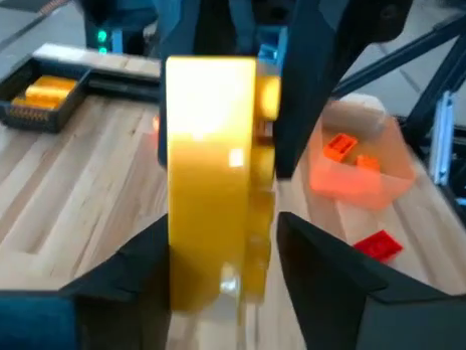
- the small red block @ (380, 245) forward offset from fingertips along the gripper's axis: 233mm
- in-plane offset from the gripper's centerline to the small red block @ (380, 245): right by 195mm / down by 156mm
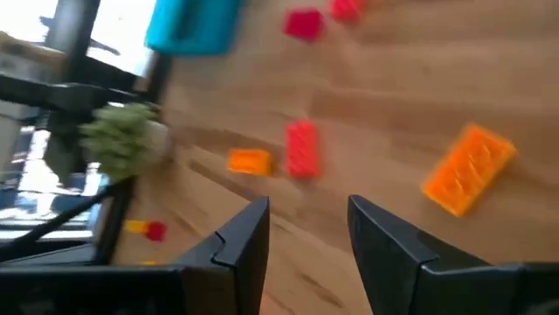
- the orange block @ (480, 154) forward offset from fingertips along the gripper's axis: 110mm
